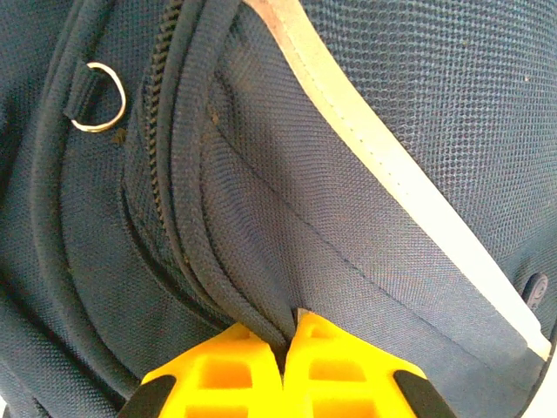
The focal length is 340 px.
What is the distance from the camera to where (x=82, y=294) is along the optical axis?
0.097 metres

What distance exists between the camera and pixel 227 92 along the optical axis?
0.244ft

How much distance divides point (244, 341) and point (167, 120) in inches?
2.01

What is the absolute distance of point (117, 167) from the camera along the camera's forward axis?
0.281 ft

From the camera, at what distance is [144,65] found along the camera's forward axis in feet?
0.258

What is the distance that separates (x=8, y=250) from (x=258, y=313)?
0.073 m

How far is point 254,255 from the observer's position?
8.4 cm

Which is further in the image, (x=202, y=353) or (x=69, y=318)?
(x=69, y=318)

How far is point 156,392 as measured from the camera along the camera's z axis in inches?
2.28

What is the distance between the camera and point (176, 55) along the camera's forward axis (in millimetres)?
70

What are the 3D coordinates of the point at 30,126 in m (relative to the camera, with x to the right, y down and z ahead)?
(-0.065, -0.021, 0.088)

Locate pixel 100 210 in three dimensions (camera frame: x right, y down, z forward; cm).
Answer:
(-4.6, 0.0, 8.8)

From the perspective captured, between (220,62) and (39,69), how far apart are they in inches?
2.00

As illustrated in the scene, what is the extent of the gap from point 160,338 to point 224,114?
6.5 centimetres

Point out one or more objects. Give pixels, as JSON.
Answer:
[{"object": "small metal ring", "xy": [98, 97]}]

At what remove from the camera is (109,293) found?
0.311ft
